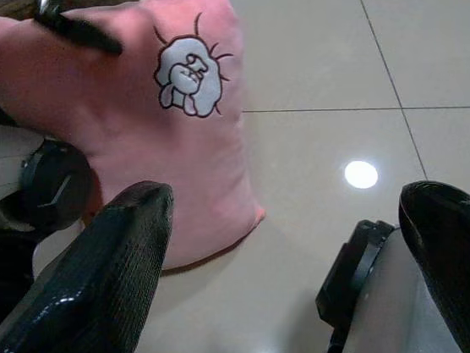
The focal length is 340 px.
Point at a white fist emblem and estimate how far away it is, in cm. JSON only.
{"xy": [188, 75], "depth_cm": 34.3}
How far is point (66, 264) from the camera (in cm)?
6.0
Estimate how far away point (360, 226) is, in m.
0.243
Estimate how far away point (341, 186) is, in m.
0.610
